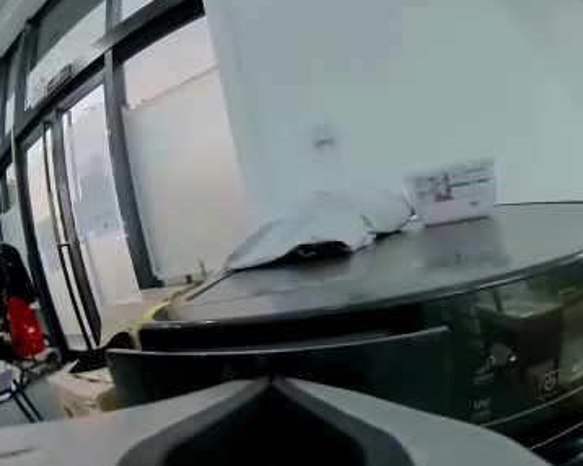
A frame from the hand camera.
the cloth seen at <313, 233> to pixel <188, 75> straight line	1.617 m
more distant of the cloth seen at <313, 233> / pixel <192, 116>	pixel <192, 116>
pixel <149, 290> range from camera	1.246 m
